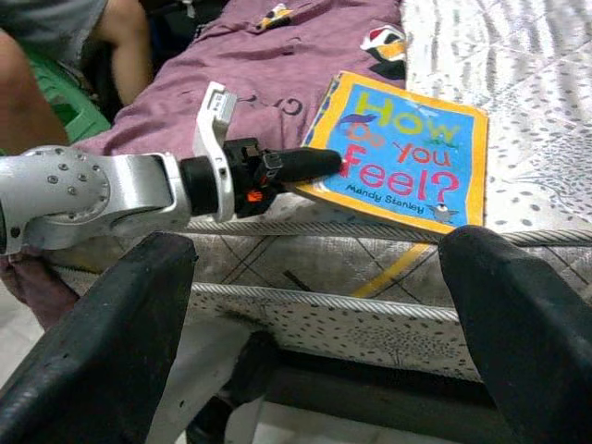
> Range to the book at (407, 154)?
about 35.1 centimeters
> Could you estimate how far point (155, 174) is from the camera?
about 25.6 centimeters
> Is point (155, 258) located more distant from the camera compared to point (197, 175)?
no
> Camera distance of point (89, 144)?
about 39.2 centimeters
